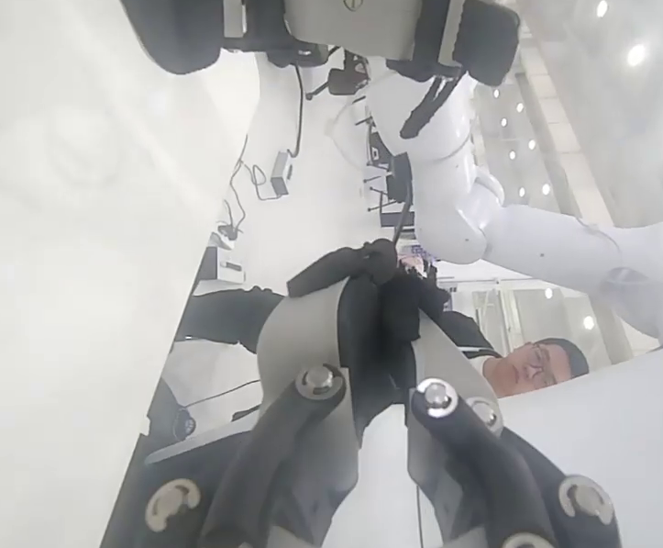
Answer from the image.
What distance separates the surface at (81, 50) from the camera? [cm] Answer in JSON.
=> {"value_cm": 33.1}
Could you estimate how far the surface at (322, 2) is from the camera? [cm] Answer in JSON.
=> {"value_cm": 18.3}
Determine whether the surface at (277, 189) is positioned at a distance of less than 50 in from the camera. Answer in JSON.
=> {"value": false}
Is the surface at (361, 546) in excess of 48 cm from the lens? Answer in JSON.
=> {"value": false}
